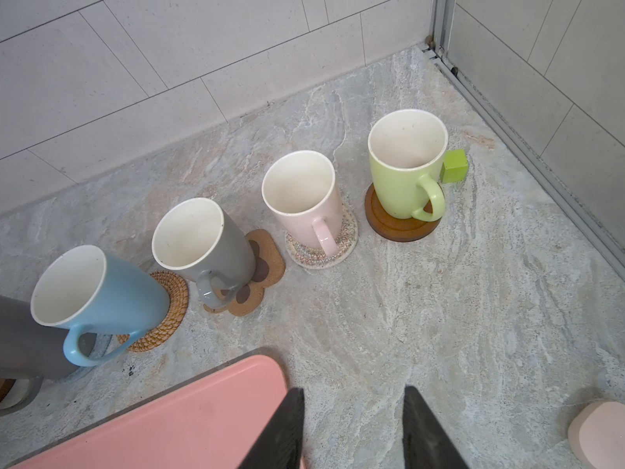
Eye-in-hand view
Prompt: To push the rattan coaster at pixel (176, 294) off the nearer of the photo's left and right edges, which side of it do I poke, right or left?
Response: right

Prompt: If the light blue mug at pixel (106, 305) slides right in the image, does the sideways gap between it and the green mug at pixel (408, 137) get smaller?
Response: yes

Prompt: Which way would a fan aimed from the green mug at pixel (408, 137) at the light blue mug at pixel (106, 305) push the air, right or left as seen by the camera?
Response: left

